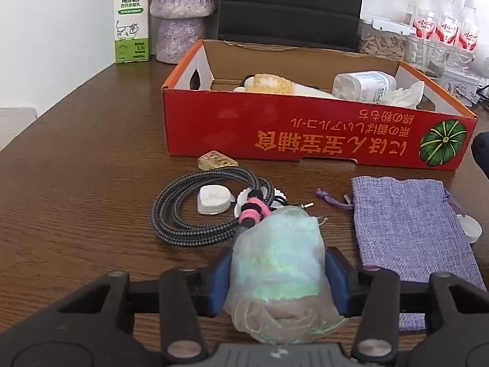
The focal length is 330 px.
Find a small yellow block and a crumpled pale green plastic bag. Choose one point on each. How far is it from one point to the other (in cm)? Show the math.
Small yellow block: pixel (217, 159), depth ≈ 29.2 cm
Crumpled pale green plastic bag: pixel (279, 253), depth ≈ 12.5 cm
Offset across the image ≈ 7.2 cm
Depth offset = 29.2 - 12.5 = 16.7 cm
Distance = sqrt(offset across the image^2 + depth offset^2) = sqrt(7.2^2 + 16.7^2) = 18.2 cm
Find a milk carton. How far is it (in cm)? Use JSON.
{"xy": [132, 8], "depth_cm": 52.6}
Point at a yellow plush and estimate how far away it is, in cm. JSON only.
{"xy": [268, 83], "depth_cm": 34.1}
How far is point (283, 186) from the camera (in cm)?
28.9
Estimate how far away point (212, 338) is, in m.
0.160
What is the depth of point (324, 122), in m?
0.297
